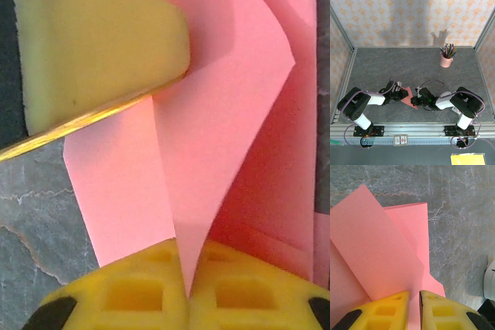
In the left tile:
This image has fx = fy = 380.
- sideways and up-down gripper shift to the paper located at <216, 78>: 0.6 centimeters to the right / 4.0 centimeters up
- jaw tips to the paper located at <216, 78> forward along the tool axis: 1.7 centimeters
